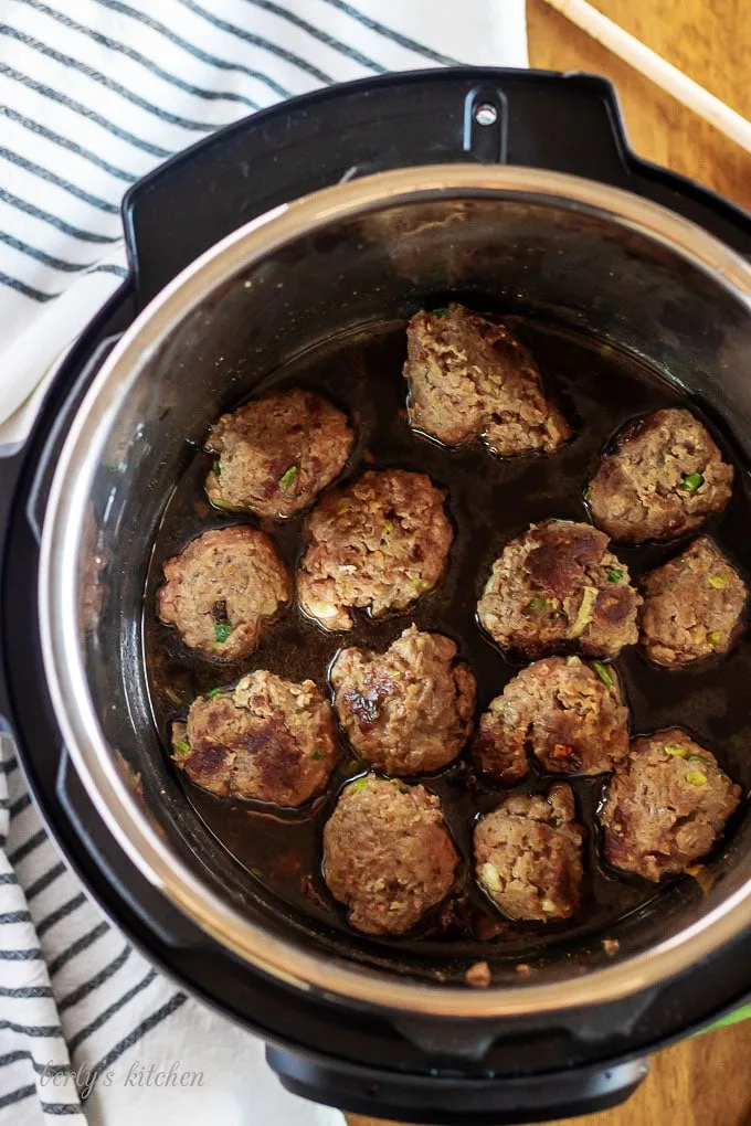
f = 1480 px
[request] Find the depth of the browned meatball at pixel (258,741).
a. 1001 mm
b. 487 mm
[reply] b
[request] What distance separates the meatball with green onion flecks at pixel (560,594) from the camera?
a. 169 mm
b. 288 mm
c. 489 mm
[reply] c
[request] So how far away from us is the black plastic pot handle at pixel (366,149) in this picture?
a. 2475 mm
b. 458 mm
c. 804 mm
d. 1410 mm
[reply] b
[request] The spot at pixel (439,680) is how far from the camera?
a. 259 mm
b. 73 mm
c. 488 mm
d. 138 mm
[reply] c
